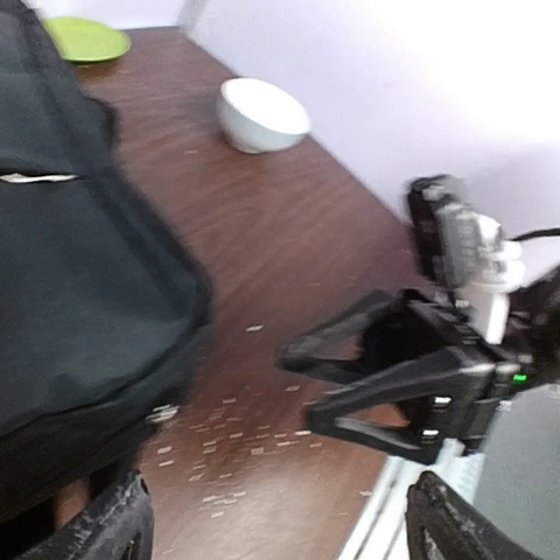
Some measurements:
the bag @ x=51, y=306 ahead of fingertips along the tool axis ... 53 millimetres.
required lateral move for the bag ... Left.
